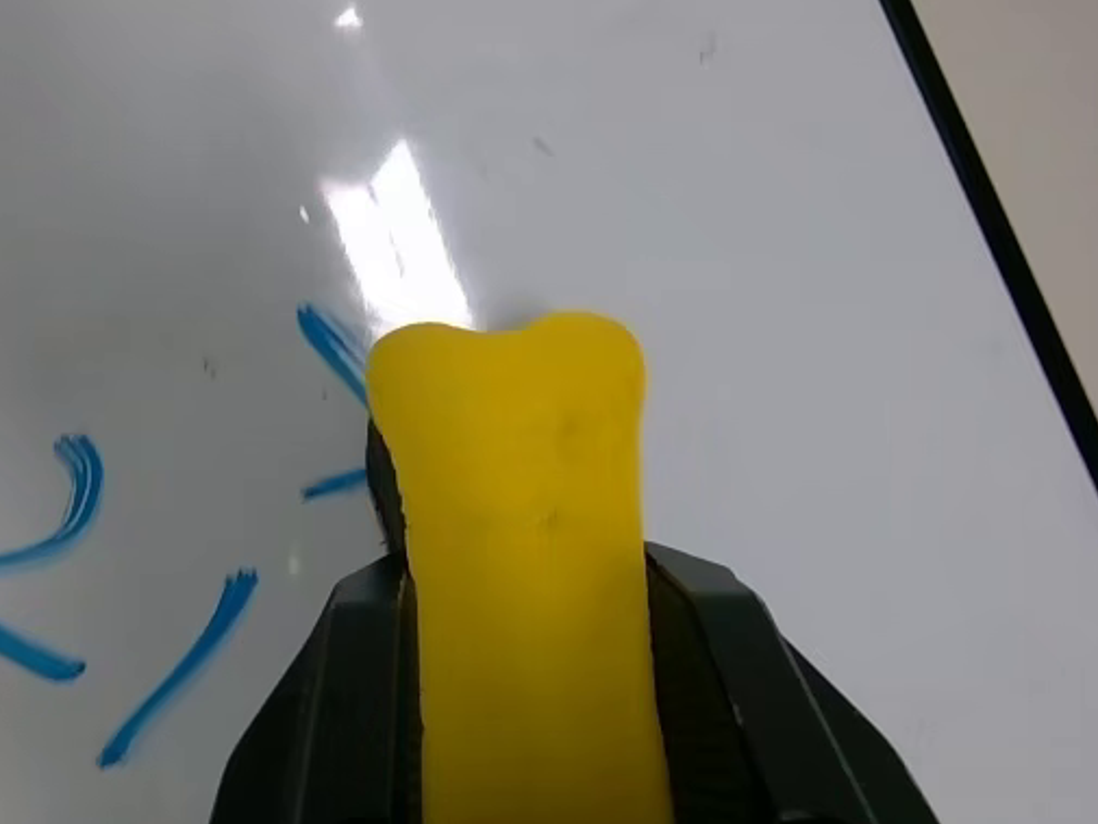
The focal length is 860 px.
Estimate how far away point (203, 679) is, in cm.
11.0
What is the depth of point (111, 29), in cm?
11.8
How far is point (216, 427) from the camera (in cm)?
11.3
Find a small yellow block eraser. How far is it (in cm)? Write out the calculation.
Position in the image: (512, 429)
Endpoints: (419, 631), (647, 614)
Apparent size = √((647 − 419)² + (631 − 614)²) = 229 px
Physical size ≈ 2.3 cm
Distance = focal length × physical size ÷ apparent size = 860 × 2.3 ÷ 229 = 8.6 cm
